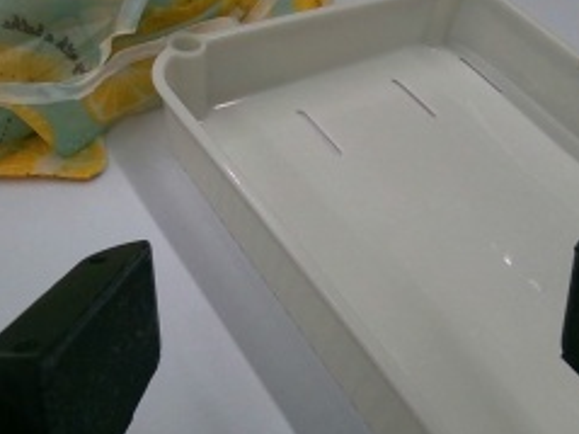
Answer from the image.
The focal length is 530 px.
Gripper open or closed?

Open

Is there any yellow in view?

Yes, there is yellow in the printed pattern at the top left.

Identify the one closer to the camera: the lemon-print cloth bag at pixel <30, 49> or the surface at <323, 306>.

the surface at <323, 306>

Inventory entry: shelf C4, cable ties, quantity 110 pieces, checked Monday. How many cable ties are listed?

The entry lists 110 pieces.

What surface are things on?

They are on a plain, smooth white surface.

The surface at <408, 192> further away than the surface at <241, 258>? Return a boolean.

true

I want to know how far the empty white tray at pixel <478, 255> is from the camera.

223 millimetres

